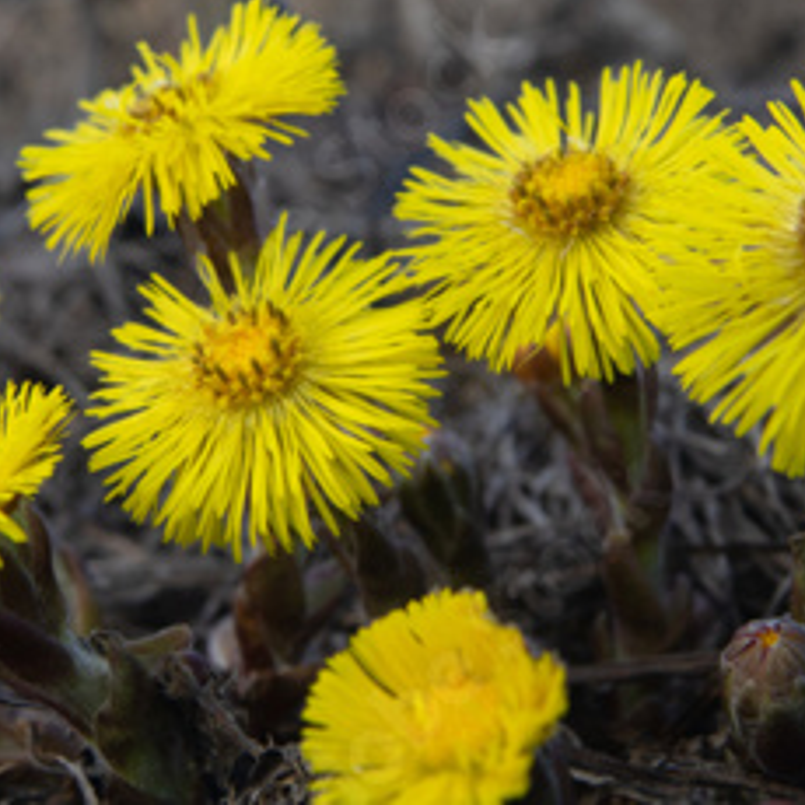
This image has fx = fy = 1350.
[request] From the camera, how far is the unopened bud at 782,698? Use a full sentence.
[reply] The camera sees the unopened bud at 782,698 at a depth of 92 mm.
